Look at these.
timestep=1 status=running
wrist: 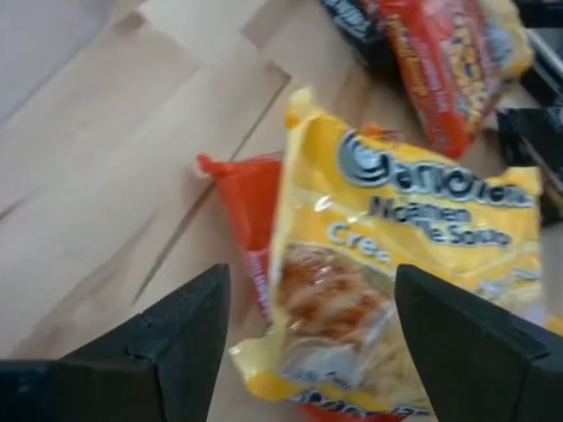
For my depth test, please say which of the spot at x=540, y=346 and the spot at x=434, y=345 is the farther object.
spot at x=434, y=345
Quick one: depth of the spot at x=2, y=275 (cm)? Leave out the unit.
13.2
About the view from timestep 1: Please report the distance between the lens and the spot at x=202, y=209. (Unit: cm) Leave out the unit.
18.1
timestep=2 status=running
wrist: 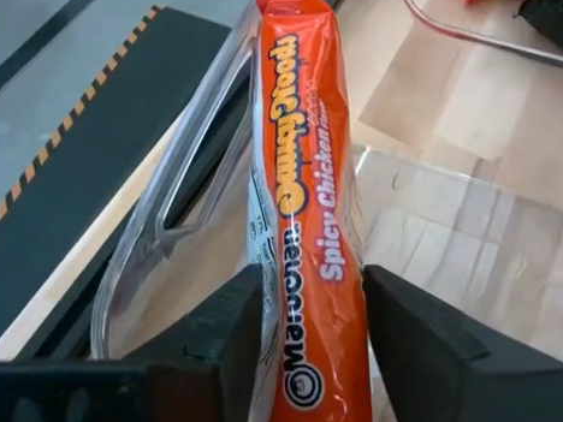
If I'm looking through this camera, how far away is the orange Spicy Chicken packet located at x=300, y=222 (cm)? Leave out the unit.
9.5
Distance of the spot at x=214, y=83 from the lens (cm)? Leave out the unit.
21.6
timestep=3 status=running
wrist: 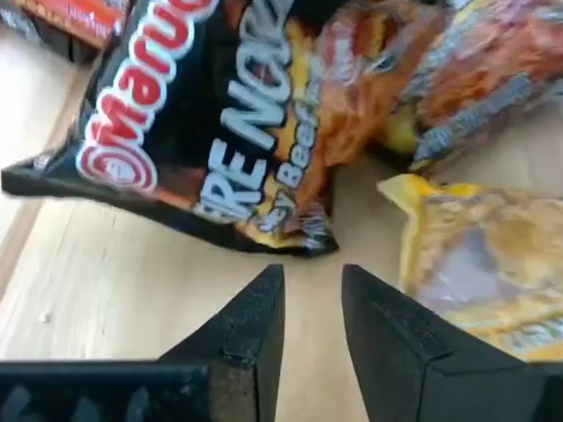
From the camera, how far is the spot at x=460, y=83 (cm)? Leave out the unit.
16.3
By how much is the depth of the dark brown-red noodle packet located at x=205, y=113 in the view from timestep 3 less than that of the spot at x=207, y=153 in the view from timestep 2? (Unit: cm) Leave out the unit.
10.2
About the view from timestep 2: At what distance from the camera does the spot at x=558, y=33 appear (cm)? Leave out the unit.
25.6
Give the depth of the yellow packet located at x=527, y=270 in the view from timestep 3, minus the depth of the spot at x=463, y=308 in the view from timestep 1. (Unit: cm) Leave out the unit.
4.1
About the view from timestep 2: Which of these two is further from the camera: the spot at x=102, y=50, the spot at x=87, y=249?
spot at x=102, y=50
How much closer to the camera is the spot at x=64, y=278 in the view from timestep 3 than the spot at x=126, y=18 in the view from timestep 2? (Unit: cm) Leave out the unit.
116.0
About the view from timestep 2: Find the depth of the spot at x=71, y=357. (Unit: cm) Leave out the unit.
17.6
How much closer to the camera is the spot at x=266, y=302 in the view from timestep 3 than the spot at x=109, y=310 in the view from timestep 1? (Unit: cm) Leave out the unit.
6.5
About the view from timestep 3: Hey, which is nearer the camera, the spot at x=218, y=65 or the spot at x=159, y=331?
spot at x=218, y=65
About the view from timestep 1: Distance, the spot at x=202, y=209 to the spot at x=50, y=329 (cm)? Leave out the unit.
7.7
